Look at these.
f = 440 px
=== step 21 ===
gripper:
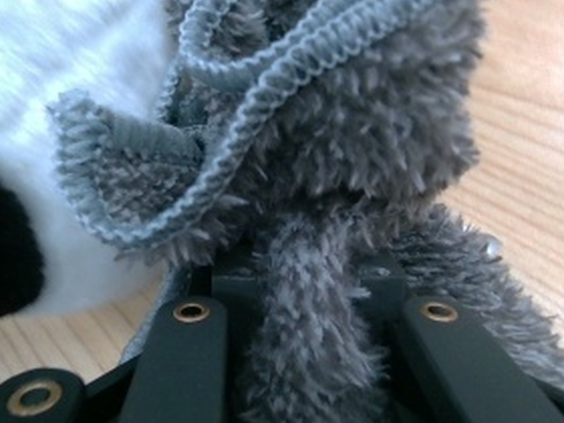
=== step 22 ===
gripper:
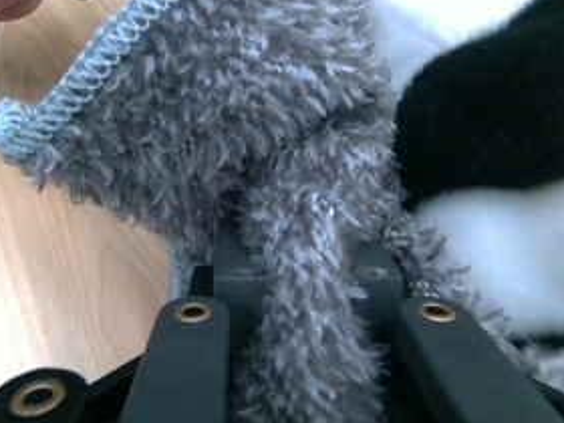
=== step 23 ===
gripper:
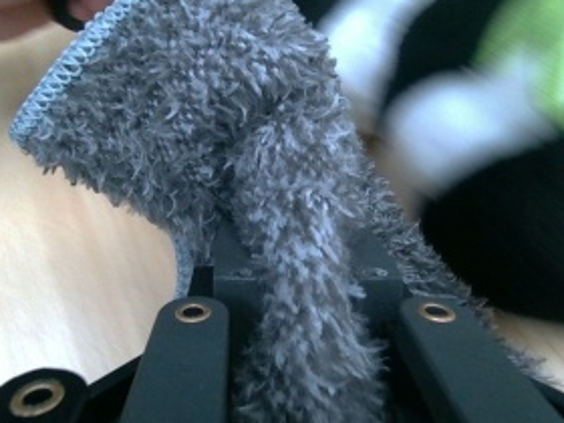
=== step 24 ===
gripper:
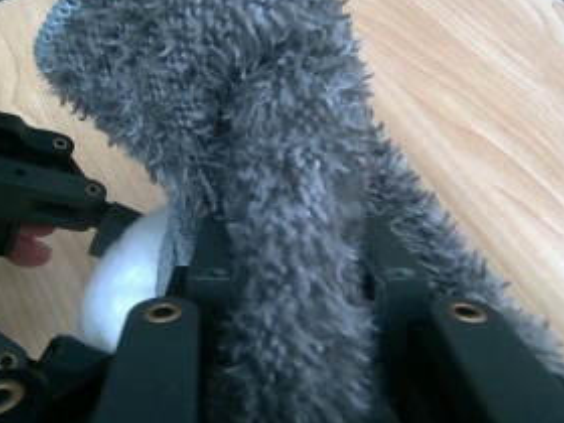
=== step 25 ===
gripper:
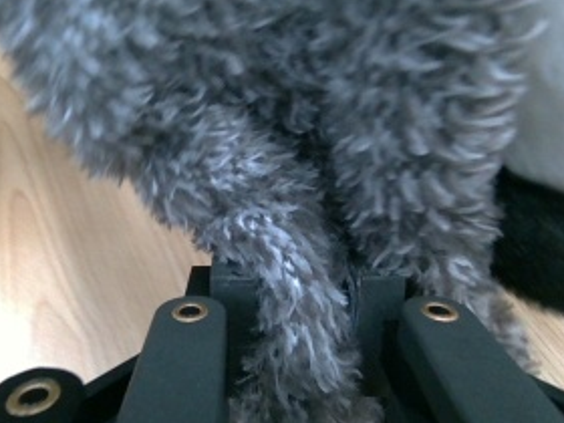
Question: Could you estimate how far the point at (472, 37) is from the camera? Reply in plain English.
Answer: 67 mm from the camera.

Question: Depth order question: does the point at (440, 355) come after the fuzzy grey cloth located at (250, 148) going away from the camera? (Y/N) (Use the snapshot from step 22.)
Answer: N

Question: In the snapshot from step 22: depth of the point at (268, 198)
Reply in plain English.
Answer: About 87 mm from the camera.

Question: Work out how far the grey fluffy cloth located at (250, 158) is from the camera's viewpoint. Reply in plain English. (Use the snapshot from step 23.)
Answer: Somewhere near 89 mm.

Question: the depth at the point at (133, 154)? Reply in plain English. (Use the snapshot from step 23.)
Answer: 93 mm or so.

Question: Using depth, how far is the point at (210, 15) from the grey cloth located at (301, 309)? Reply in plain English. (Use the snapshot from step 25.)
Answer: About 52 mm.

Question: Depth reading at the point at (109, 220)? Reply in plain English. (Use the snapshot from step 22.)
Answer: Its depth is about 174 mm.

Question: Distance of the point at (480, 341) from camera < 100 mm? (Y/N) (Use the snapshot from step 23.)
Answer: Y

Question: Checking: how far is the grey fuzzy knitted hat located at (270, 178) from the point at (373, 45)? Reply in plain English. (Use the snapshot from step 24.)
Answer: Approximately 244 mm.

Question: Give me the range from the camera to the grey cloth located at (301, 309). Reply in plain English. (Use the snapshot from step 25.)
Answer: It's roughly 74 mm from the lens.

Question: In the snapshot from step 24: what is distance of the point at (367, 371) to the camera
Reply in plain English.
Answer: About 72 mm from the camera.

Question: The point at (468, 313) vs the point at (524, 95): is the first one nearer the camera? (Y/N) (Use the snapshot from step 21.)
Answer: Y

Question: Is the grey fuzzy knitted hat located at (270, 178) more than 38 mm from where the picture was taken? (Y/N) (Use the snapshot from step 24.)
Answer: Y

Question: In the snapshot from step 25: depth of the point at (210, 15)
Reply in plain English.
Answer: I'd say 74 mm.

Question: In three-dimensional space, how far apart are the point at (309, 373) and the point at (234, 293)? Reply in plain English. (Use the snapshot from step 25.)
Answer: Looks like 18 mm.

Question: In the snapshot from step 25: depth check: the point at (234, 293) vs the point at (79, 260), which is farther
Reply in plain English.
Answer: The point at (79, 260), it's more distant.

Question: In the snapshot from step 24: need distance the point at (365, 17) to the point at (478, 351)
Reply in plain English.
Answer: That's roughly 286 mm.

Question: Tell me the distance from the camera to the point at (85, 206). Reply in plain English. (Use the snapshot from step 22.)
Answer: It's about 176 mm away.

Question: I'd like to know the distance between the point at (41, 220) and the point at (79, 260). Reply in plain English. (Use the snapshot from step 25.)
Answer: Estimated: 29 mm.

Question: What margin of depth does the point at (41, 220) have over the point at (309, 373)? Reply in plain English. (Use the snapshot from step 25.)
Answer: By about 109 mm.

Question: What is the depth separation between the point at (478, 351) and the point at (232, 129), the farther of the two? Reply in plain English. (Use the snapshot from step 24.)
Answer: Around 25 mm deeper.

